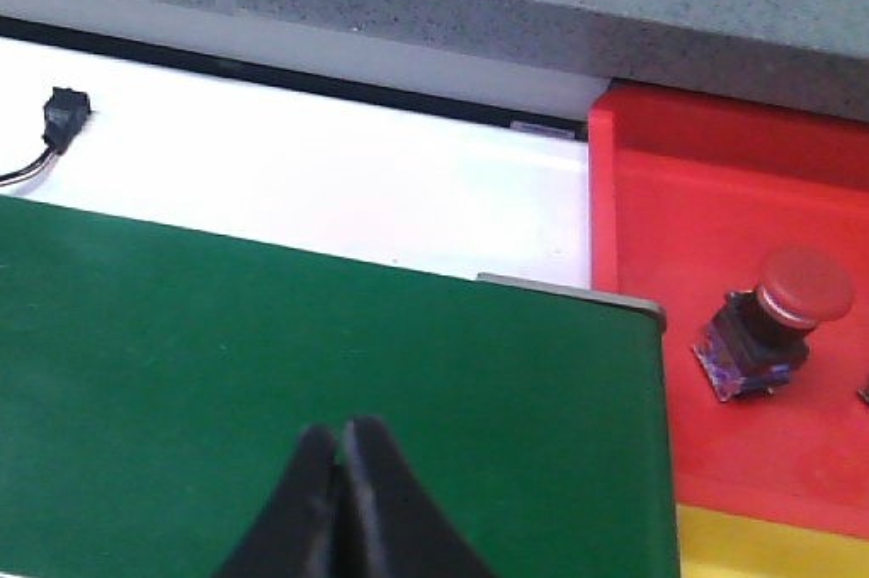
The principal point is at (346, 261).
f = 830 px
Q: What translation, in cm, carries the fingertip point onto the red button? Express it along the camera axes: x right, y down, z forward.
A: (18.7, -2.1, 22.1)
